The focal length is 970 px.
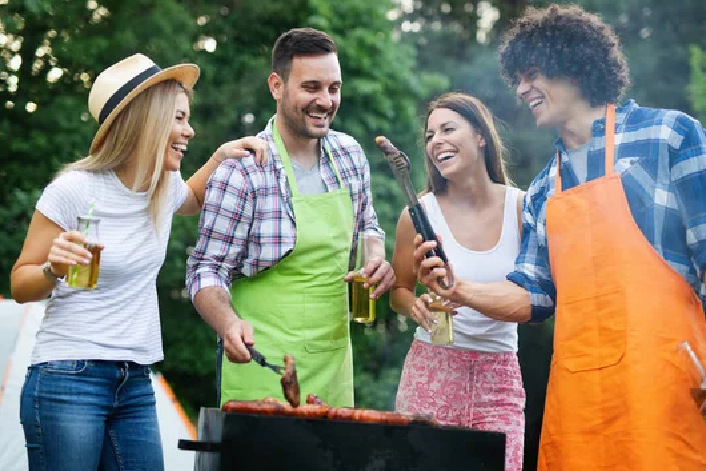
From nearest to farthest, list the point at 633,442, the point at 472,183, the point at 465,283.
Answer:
the point at 633,442
the point at 465,283
the point at 472,183

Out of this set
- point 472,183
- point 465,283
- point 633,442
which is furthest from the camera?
point 472,183

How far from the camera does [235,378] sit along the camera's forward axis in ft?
11.4

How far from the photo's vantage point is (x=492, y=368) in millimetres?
3662

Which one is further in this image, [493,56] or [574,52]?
[493,56]

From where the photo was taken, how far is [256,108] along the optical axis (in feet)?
42.6

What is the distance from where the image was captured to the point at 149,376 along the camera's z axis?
10.5 feet

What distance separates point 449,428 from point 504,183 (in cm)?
151

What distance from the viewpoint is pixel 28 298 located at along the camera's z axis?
2976mm

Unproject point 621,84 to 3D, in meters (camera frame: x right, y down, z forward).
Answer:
(0.87, -0.49, 3.13)

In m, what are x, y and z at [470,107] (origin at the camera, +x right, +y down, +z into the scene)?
(0.48, -0.52, 3.93)

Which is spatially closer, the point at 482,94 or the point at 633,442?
the point at 633,442

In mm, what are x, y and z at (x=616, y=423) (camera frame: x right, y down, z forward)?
(762, 544, 2795)

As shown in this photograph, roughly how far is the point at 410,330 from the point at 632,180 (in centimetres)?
1067

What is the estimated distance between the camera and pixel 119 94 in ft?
10.5

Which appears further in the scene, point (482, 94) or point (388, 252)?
point (482, 94)

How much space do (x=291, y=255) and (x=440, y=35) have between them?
45.9 ft

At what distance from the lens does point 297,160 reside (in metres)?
3.67

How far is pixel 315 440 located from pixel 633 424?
2.98ft

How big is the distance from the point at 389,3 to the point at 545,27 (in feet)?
34.7

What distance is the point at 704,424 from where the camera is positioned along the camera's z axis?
2.73 metres

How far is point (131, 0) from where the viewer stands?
41.8 ft

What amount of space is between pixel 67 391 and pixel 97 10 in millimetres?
10864
